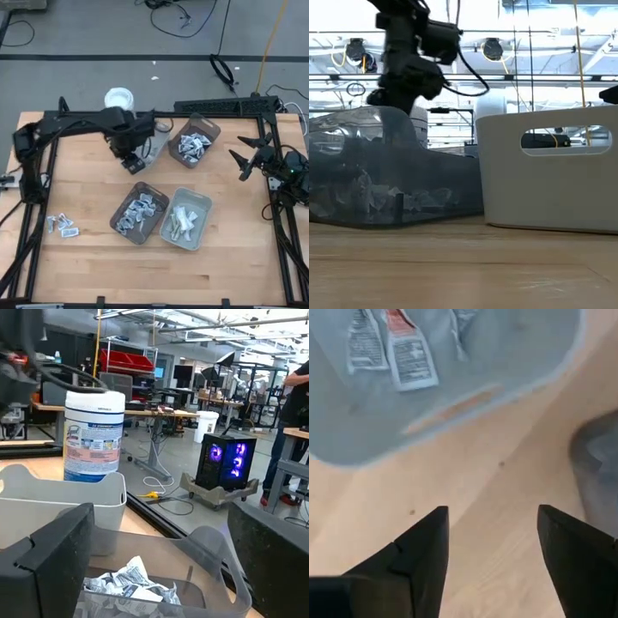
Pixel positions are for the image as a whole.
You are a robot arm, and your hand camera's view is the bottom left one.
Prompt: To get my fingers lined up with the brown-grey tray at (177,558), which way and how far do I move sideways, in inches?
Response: 2.0 inches to the right

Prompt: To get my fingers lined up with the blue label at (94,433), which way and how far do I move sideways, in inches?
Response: 3.2 inches to the left

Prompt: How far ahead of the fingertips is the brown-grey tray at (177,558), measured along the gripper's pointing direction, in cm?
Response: 22.5 centimetres

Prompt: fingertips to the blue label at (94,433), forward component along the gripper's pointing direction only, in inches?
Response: 15.2 inches

